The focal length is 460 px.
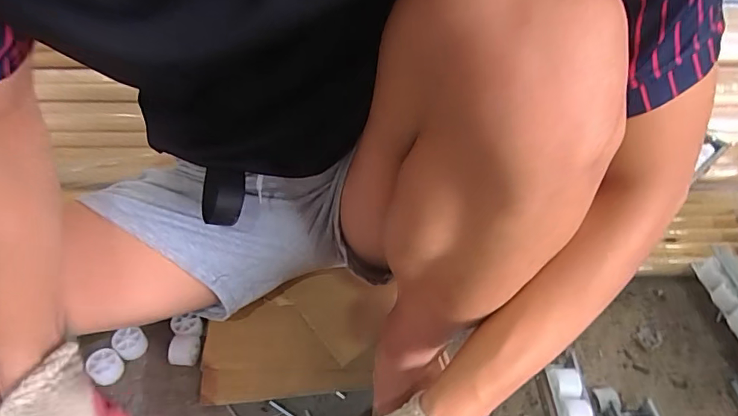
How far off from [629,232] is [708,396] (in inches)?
16.06

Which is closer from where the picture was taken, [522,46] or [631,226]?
[522,46]

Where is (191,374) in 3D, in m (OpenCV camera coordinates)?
(-0.217, 0.203, 0.561)

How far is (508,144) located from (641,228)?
16.2cm

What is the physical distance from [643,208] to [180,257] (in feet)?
1.43

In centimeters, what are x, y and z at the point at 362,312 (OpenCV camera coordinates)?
(-0.8, 13.4, 59.1)

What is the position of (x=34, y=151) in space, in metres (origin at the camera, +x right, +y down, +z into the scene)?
(-0.289, -0.049, 0.397)

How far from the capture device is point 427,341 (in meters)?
0.41

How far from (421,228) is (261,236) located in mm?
259

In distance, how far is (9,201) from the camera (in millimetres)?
369

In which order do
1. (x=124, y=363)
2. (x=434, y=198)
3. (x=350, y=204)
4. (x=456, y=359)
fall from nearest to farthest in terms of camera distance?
(x=434, y=198)
(x=456, y=359)
(x=350, y=204)
(x=124, y=363)

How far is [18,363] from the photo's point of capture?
1.064 ft

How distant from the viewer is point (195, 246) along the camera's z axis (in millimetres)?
504

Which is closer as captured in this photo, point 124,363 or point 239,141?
point 239,141

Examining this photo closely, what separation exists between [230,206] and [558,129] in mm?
325

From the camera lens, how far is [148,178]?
21.28 inches

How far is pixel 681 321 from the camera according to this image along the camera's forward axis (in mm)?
638

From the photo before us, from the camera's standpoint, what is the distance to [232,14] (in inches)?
9.69

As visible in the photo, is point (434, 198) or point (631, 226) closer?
point (434, 198)

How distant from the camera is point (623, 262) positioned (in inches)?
12.57

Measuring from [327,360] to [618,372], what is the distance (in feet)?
1.21

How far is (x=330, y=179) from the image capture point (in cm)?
46.2

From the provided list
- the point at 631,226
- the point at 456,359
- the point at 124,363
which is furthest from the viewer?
the point at 124,363
